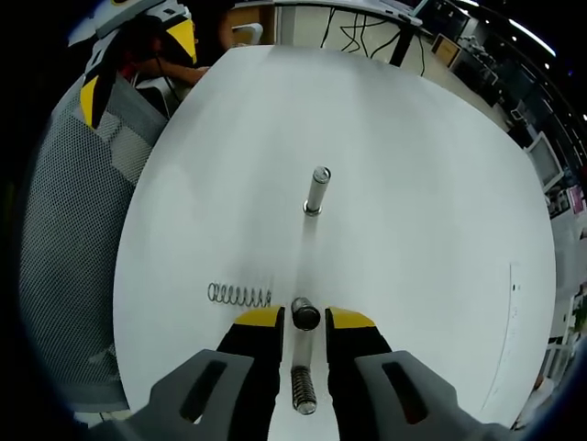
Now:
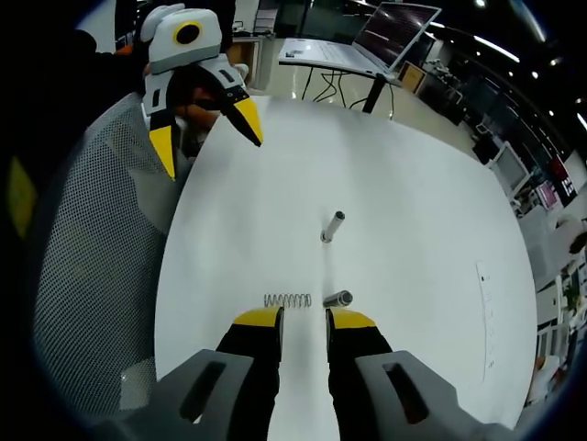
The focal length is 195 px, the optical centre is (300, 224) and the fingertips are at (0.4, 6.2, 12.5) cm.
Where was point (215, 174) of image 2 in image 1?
[190, 133]
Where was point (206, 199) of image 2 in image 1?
[176, 165]
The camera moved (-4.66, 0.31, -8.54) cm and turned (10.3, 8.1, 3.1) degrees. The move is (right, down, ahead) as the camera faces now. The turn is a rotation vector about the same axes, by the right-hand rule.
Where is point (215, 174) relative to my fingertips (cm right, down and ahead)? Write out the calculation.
In image 1: (190, 133)
Lens distortion: too large to triangulate
Depth by eye ≈ 28.3 cm
Right of the camera ≈ -13.8 cm
Down from the camera ≈ -8.1 cm
Offset = (right, down, depth) − fingertips = (-13.8, -8.1, 28.3) − (0.4, 6.2, 12.5) = (-14.2, -14.3, 15.8) cm
Would the fingertips close on that exact spot? no
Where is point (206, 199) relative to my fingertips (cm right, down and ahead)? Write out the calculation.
In image 1: (176, 165)
Lens distortion: too large to triangulate
Depth by eye ≈ 25.8 cm
Right of the camera ≈ -13.7 cm
Down from the camera ≈ -3.6 cm
Offset = (right, down, depth) − fingertips = (-13.7, -3.6, 25.8) − (0.4, 6.2, 12.5) = (-14.1, -9.8, 13.3) cm
Would the fingertips close on that exact spot? no
